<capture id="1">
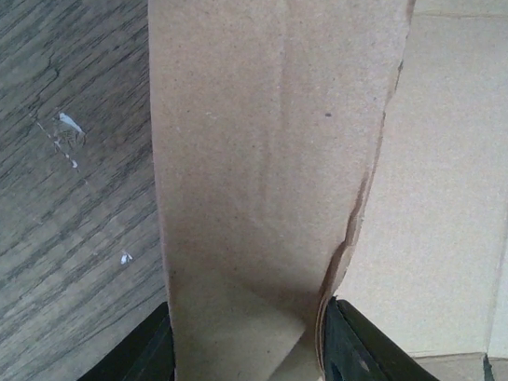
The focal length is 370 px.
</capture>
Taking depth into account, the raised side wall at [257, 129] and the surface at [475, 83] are 0.144 metres apart.
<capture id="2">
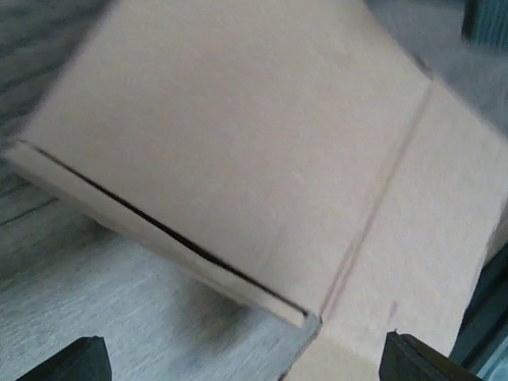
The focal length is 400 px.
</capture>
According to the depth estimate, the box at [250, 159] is 0.121 metres from the camera.
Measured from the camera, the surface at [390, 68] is 0.148 metres away.
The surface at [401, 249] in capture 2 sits 0.146 metres from the camera.
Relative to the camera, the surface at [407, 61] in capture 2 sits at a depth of 0.152 metres.
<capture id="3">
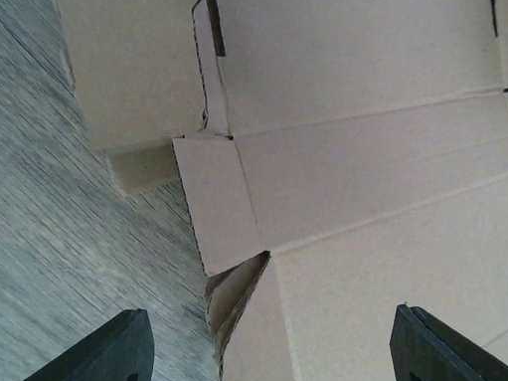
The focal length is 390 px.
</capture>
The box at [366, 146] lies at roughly 0.180 metres from the camera.
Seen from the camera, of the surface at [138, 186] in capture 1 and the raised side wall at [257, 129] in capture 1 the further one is the surface at [138, 186] in capture 1.
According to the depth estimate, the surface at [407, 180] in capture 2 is 0.149 metres from the camera.
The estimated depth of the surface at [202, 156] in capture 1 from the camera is 0.076 metres.
